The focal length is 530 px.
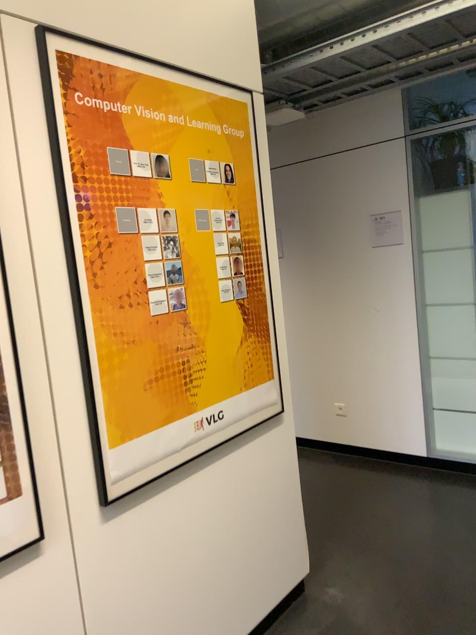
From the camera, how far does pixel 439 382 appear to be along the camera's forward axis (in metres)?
3.50

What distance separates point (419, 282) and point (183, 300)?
2.18 meters

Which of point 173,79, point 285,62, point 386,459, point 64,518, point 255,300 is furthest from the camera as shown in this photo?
point 386,459

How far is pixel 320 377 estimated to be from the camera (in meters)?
3.91

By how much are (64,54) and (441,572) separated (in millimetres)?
2523

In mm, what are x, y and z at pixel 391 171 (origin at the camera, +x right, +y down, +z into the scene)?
(994, -894, 3381)

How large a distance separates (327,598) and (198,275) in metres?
1.54

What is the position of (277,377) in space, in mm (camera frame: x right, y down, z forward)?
(170, 278, 2201)

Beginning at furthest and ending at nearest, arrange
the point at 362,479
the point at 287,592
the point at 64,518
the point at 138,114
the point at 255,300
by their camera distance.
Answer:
the point at 362,479
the point at 287,592
the point at 255,300
the point at 138,114
the point at 64,518

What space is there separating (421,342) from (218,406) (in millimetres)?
2065

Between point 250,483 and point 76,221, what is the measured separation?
3.96 feet

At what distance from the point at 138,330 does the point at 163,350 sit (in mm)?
118

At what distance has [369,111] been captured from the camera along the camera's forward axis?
11.3 feet

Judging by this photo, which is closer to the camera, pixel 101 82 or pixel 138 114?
pixel 101 82

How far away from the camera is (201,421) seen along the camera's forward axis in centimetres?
180

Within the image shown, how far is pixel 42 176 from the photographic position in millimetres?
1369

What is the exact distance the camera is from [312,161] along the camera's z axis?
3.70m

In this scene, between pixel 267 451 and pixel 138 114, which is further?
pixel 267 451

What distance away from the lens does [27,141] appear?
1339 mm

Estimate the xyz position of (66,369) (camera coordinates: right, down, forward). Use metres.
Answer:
(-0.46, 0.16, 1.41)

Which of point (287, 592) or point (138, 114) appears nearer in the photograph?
point (138, 114)

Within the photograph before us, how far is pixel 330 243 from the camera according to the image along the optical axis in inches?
146

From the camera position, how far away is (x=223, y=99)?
6.40ft
